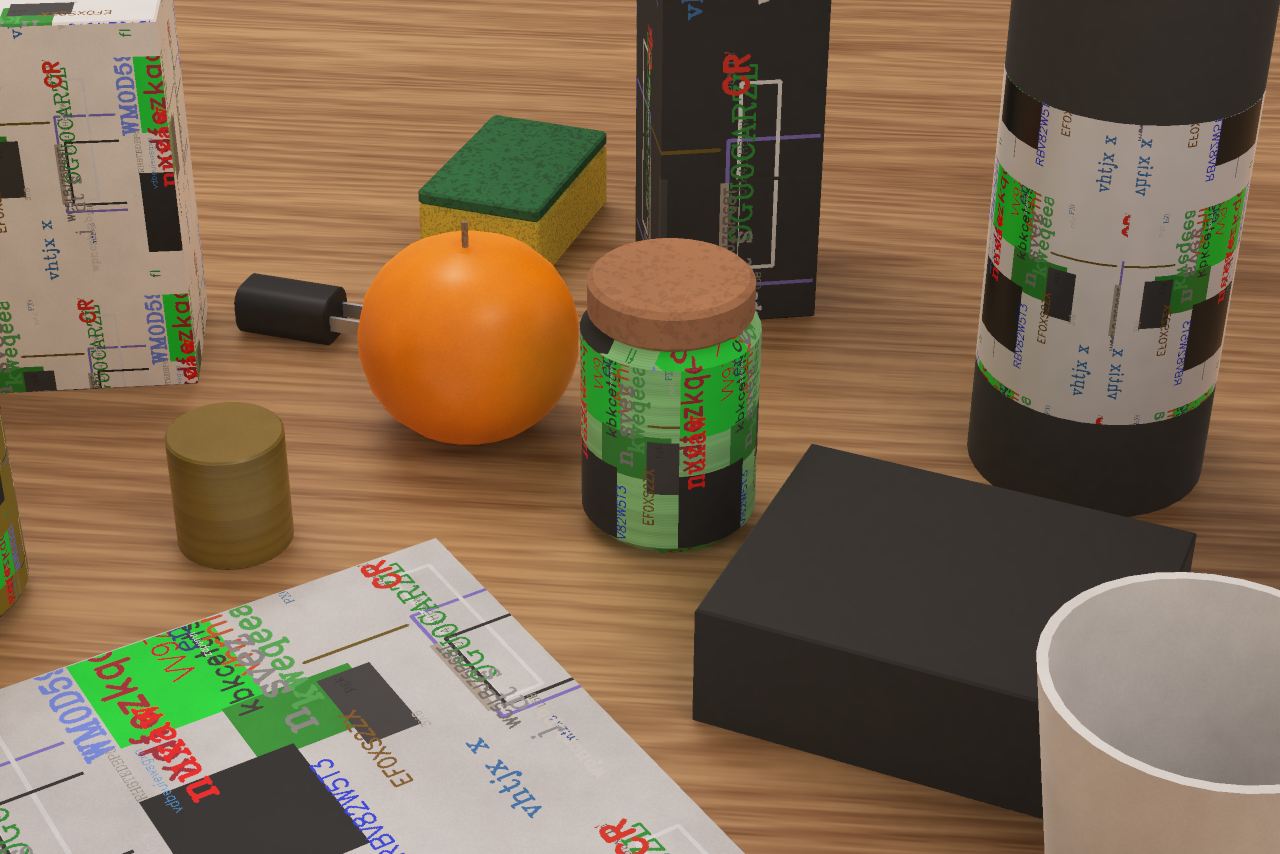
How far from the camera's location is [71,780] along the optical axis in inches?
26.62

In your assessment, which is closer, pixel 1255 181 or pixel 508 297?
pixel 508 297

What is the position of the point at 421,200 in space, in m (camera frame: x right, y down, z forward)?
(-0.094, -0.097, 0.946)

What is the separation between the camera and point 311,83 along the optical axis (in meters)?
1.13

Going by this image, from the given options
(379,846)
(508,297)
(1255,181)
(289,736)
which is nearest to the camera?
(379,846)

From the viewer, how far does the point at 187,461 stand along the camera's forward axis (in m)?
0.75

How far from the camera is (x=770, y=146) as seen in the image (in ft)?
2.89

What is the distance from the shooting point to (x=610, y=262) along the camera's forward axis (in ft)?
2.48

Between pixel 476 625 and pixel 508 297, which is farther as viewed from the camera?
pixel 508 297

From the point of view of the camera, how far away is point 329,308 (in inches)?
35.23

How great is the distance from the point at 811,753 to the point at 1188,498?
0.680 feet

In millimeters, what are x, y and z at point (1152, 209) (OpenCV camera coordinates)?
(171, -73, 734)

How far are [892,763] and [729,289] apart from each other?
0.557ft

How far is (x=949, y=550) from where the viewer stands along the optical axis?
0.71 meters

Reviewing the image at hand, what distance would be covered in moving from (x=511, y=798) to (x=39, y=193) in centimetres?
31.5

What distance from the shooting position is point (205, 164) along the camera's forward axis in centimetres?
104.9

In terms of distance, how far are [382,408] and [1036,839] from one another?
0.33 meters
